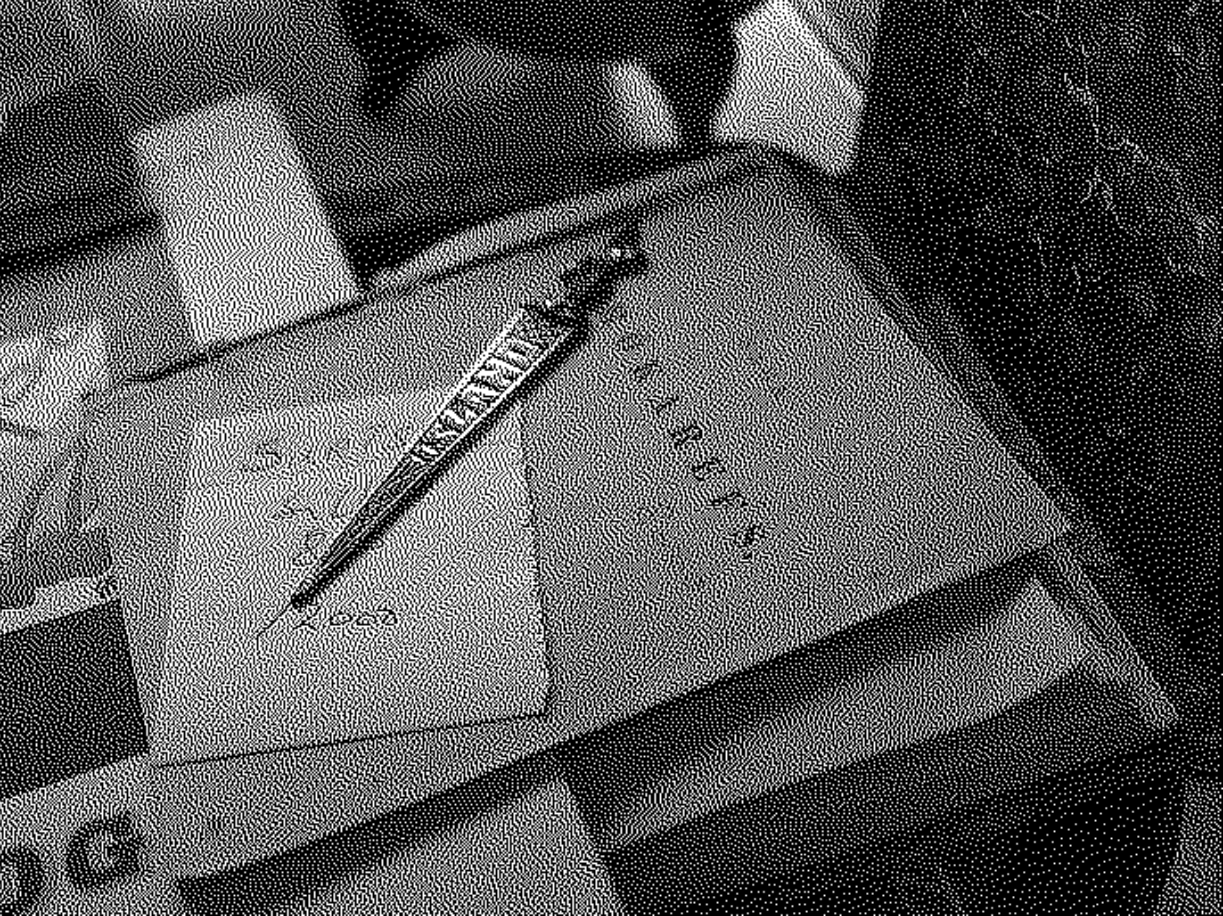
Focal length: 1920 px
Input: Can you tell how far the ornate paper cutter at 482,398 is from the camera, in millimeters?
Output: Roughly 604 millimeters.
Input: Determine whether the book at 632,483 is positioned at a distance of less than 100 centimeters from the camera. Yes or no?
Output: Yes.
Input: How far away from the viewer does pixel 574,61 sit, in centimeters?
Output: Roughly 60.7 centimeters.
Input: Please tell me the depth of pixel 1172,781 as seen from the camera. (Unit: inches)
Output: Roughly 23.5 inches.
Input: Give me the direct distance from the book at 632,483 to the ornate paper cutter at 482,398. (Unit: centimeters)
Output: Roughly 5.4 centimeters.
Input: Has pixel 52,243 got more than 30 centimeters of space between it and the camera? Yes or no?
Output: Yes.
